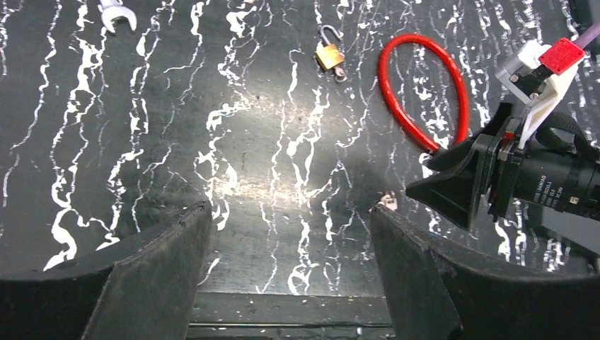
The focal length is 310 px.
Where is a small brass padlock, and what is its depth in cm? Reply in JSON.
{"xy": [330, 58], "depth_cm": 44.6}
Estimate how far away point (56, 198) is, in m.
0.315
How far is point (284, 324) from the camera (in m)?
0.367
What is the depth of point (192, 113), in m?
0.378
